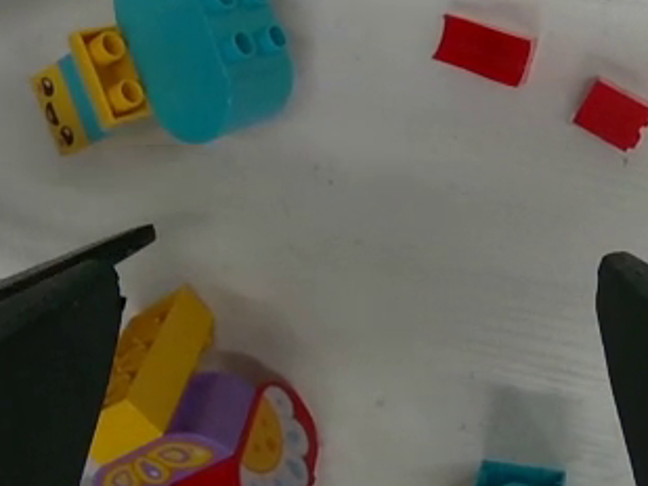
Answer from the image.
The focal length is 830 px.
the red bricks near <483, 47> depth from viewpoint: 0.263 metres
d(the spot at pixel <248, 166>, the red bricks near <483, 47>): 0.104 metres
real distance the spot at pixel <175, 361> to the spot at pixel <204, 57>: 0.118 metres
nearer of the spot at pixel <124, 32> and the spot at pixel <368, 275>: The spot at pixel <124, 32>
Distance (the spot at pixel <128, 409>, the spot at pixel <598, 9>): 0.204 metres
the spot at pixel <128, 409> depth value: 0.288 metres
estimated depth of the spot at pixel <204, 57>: 0.251 metres
